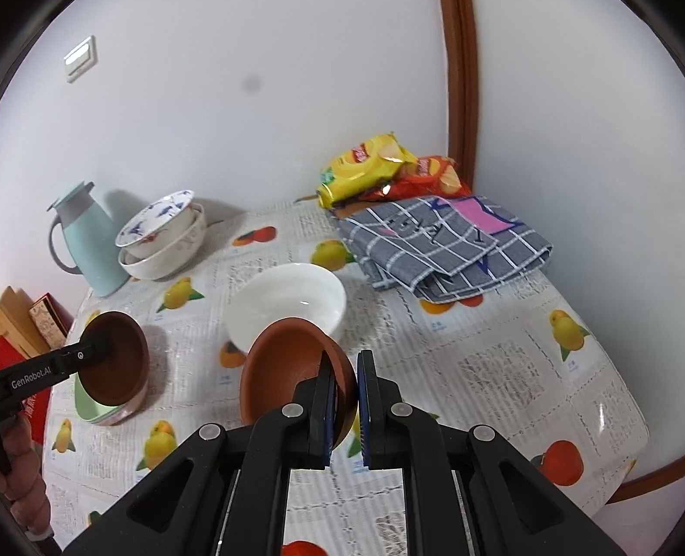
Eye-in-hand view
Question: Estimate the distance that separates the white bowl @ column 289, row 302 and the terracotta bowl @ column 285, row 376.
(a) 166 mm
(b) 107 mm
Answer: a

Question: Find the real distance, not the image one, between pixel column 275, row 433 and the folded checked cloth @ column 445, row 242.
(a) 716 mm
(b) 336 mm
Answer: b

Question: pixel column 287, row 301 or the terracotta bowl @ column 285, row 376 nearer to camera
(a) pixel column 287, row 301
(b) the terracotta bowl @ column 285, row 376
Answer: b

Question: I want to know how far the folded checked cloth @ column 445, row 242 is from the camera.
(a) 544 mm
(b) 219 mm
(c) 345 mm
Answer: c

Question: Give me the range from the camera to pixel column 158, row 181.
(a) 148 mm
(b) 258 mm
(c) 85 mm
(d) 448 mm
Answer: d

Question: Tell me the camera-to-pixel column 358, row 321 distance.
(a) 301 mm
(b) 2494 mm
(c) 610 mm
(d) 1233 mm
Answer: a

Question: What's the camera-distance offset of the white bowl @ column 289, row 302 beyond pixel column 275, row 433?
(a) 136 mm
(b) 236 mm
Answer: b

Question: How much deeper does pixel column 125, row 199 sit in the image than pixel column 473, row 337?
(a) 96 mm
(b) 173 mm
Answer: b

